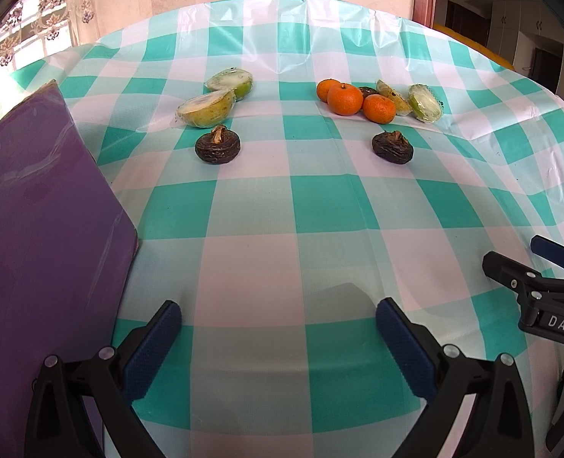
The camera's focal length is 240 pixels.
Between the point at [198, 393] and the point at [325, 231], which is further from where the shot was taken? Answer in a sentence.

The point at [325, 231] sits farther back.

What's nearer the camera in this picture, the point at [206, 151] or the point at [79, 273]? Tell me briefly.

Looks like the point at [79, 273].

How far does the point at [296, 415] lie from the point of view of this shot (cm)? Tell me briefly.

Approximately 8.2 centimeters.

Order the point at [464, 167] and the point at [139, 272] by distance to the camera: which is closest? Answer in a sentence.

Pretty sure it's the point at [139, 272].

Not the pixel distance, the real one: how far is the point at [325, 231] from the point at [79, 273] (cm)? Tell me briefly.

Roughly 14.0 centimeters in a straight line.

